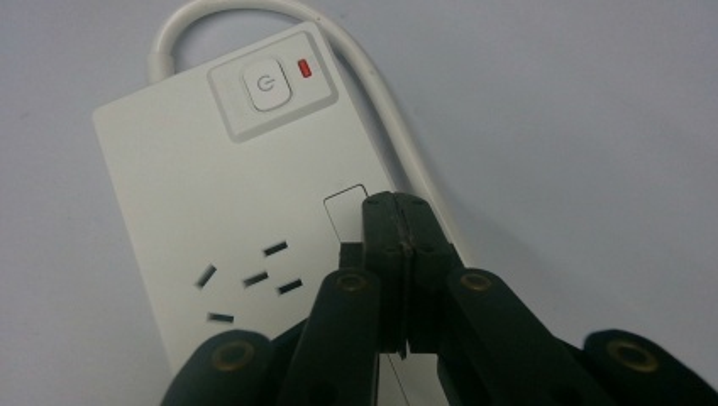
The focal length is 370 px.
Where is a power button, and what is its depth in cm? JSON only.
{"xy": [265, 80], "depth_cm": 12.2}
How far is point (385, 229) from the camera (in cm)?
8.2
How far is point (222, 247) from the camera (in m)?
0.116
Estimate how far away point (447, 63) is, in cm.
15.1
